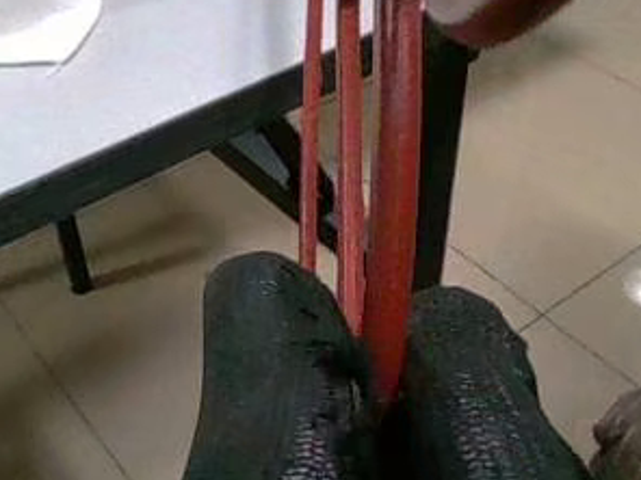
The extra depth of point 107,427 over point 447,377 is 93.4 cm.
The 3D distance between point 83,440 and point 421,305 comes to 97.6 cm.
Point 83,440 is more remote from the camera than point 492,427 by 92.7 cm.
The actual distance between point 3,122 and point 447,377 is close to 20.6 cm.
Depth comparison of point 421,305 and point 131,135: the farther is point 131,135.
